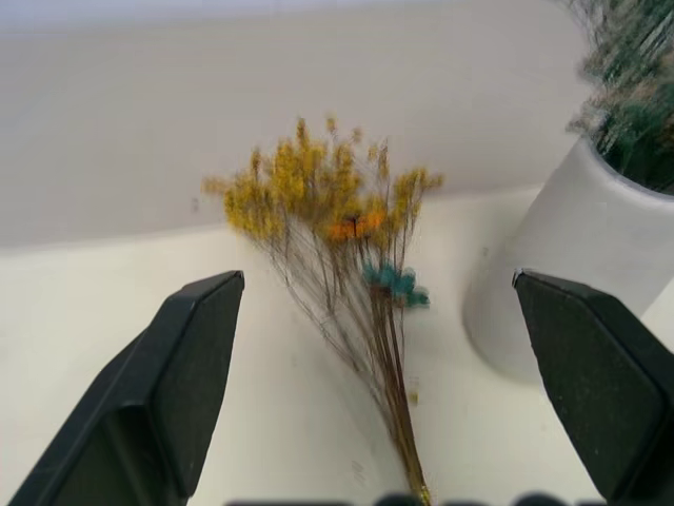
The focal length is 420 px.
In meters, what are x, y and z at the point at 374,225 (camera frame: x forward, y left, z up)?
(0.278, -0.025, 0.020)

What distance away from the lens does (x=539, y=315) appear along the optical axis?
0.10 meters

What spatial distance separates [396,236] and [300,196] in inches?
2.87

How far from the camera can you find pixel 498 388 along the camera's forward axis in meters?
0.24

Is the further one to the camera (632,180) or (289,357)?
(289,357)

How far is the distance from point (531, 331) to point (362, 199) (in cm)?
22.2

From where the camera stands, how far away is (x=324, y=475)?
0.695 feet

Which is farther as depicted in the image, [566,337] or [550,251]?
[550,251]

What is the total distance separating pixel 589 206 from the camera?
6.13 inches

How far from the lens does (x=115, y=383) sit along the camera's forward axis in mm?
61

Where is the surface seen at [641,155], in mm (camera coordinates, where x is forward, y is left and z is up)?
(148, -111, 36)

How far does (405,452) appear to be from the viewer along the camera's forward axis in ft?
0.68

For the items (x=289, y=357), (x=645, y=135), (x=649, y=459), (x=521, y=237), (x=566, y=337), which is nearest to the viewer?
(x=649, y=459)

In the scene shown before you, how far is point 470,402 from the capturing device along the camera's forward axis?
0.767 feet

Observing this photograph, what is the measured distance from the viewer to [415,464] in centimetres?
20.4

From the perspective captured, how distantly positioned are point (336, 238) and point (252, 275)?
0.208ft

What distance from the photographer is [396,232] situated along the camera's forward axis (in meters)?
0.29

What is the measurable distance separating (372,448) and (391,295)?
0.09m

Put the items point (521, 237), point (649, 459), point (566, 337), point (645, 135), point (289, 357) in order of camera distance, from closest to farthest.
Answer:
point (649, 459) → point (566, 337) → point (645, 135) → point (521, 237) → point (289, 357)

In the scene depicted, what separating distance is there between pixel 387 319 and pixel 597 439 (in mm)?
190

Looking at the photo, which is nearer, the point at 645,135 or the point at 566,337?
the point at 566,337

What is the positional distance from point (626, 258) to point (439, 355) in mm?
121

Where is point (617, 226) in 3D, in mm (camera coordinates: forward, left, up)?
(152, -104, 11)
